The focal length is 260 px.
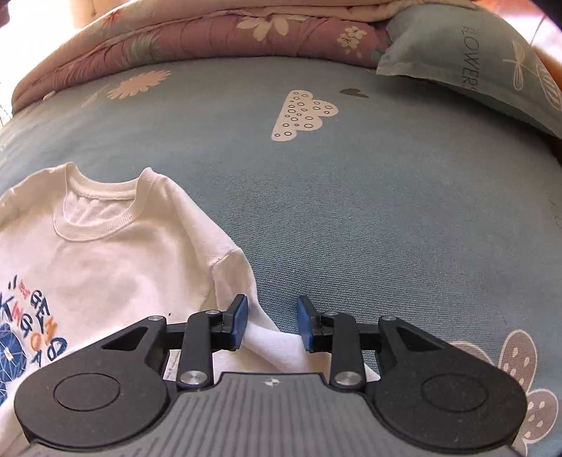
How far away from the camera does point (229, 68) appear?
0.413 meters

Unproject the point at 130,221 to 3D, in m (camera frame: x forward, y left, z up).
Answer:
(0.196, 0.123, 0.017)

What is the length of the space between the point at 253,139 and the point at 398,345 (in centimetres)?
24.1

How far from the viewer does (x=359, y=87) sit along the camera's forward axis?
0.339 meters

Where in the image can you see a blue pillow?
[474,66]

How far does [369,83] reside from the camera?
352mm

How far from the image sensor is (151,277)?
170 millimetres

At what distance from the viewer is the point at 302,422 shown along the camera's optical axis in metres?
0.043

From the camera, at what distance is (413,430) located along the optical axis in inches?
1.41

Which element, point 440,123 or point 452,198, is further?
point 440,123

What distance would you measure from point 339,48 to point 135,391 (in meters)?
0.564

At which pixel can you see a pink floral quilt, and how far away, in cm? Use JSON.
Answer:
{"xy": [210, 38], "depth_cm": 43.7}

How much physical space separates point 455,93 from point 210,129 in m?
0.456

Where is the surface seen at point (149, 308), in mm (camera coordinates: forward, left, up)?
(156, 84, -44)

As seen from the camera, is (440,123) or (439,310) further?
(440,123)

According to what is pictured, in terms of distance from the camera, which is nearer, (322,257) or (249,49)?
(322,257)

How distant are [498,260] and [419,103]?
27.3cm

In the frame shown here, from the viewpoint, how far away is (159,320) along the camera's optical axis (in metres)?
0.086

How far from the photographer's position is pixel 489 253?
169 millimetres
